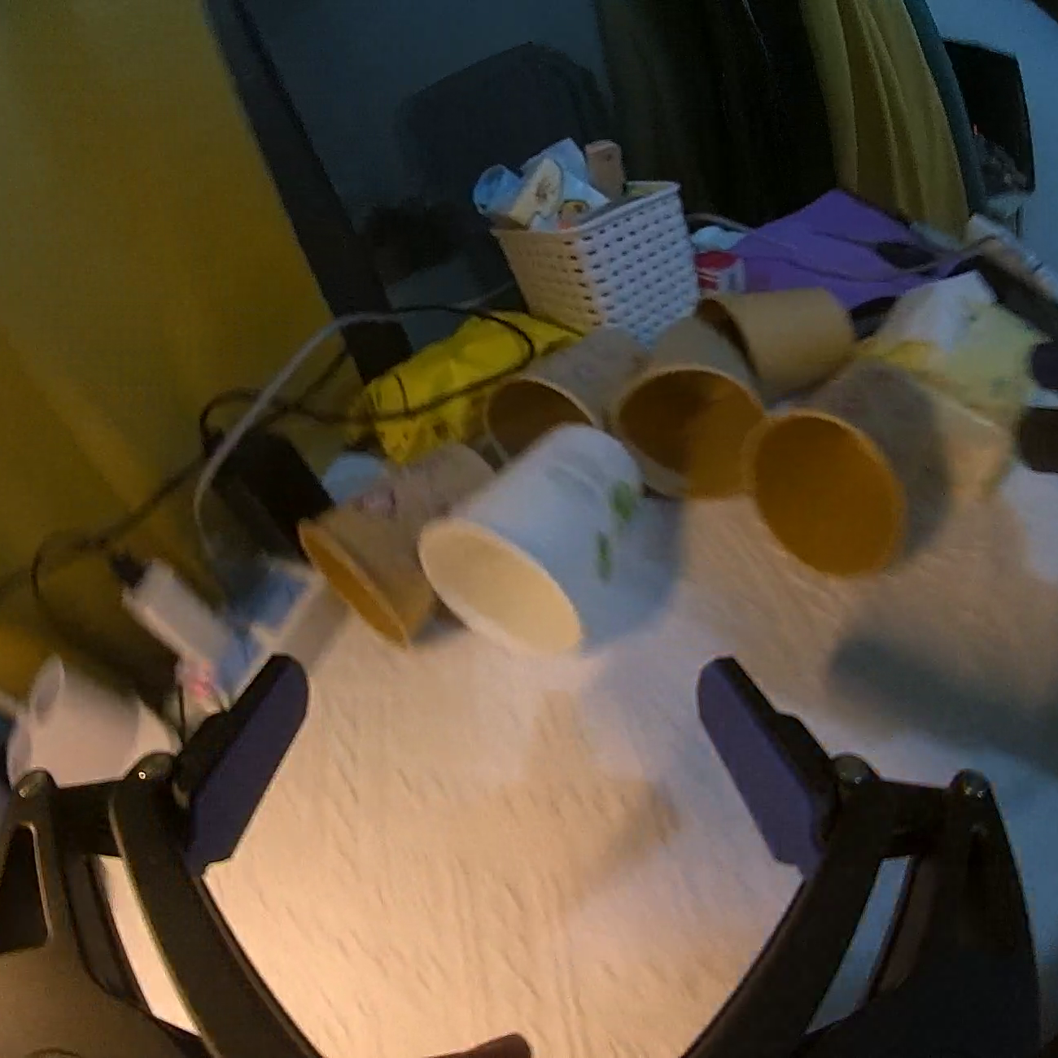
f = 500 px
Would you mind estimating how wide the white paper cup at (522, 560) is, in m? approx. 0.060 m
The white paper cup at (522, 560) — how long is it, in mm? approx. 99 mm
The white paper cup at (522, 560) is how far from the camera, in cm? approx. 16.5 cm
